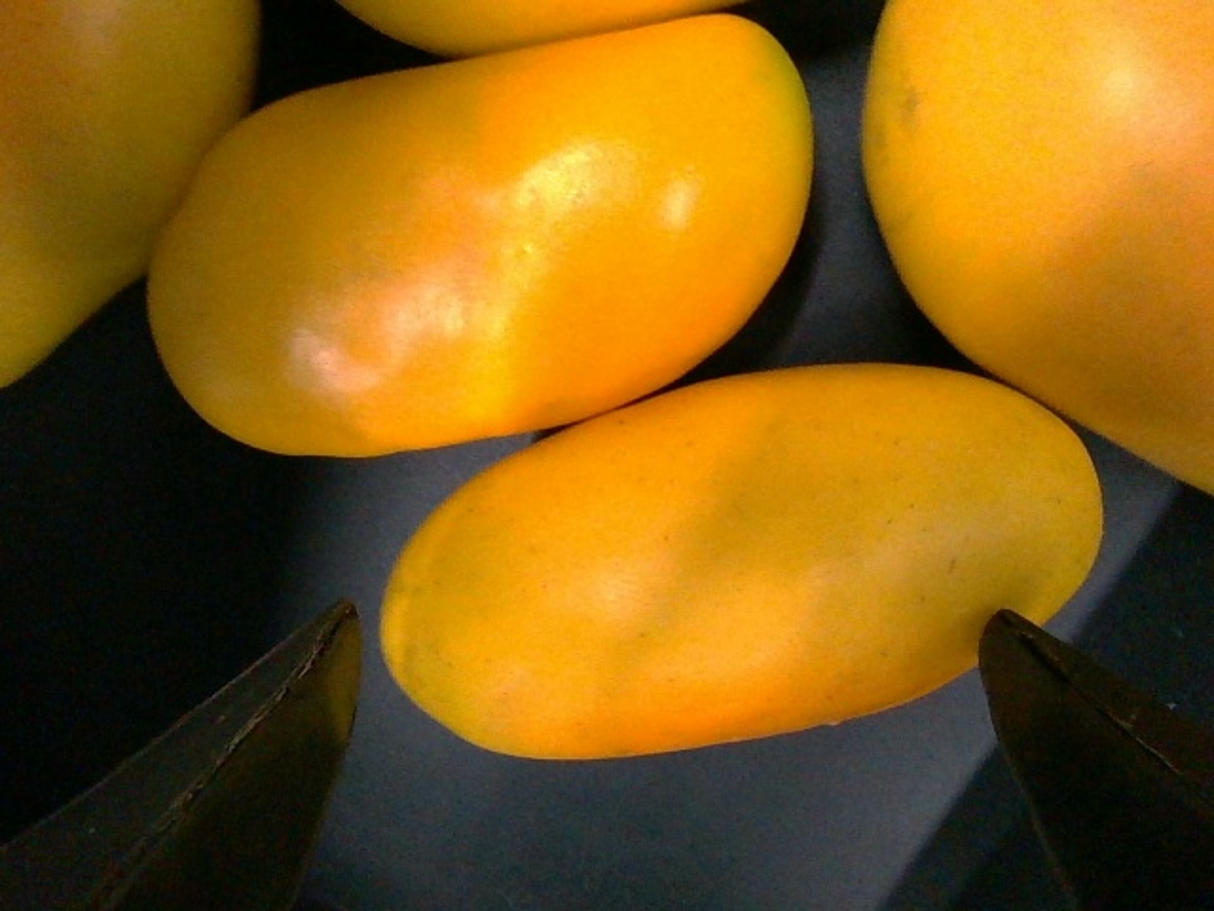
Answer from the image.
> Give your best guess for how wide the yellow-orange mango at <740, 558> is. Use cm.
Approximately 5.2 centimeters
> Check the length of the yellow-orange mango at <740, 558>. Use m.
Approximately 0.106 meters
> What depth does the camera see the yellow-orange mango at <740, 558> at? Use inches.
Approximately 3.9 inches
